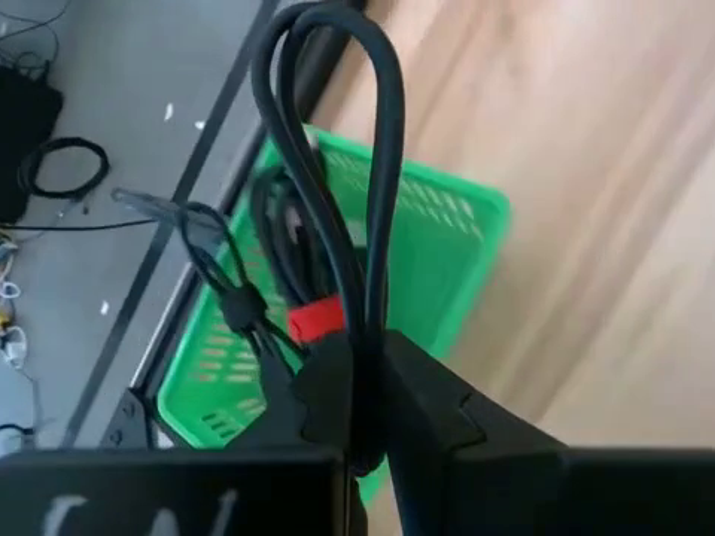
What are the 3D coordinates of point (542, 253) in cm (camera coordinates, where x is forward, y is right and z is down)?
(21.3, 7.9, -0.6)

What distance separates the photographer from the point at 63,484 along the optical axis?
0.109 feet

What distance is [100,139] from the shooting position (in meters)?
1.750

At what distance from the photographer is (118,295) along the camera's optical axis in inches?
62.64

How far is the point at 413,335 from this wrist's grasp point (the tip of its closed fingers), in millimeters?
124

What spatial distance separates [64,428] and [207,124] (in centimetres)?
118.1

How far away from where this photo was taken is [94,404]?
5.169 feet

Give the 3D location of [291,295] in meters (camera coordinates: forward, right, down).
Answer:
(0.200, -0.028, 0.012)

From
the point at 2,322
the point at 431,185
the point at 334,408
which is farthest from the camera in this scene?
the point at 2,322

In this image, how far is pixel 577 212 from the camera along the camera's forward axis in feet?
0.687

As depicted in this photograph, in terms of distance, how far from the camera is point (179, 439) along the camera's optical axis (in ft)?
0.873

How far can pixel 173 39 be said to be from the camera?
1.632 meters

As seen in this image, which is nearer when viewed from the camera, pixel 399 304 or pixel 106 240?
pixel 399 304

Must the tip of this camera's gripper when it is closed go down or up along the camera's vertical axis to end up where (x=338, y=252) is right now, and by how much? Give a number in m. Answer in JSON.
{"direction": "up", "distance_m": 0.023}

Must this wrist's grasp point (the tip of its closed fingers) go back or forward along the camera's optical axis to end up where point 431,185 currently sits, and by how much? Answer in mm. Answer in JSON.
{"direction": "forward", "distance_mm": 77}

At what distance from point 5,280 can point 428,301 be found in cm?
228.0

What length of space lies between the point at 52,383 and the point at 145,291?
580 mm

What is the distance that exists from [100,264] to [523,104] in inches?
68.51

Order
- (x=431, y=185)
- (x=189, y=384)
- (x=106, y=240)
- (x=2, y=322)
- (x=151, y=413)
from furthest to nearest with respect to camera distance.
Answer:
(x=2, y=322), (x=106, y=240), (x=151, y=413), (x=189, y=384), (x=431, y=185)

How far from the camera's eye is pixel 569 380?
0.201 meters

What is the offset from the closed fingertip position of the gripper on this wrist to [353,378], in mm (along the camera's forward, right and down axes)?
(-29, -3, -1)

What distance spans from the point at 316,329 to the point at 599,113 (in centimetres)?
15.0

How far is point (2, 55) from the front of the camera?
1992 mm

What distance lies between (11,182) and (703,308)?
222.6cm

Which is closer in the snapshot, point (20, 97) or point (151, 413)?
point (151, 413)

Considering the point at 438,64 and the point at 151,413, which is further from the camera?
the point at 151,413

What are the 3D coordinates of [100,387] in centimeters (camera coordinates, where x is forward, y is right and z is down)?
(157.4, -87.6, 40.9)
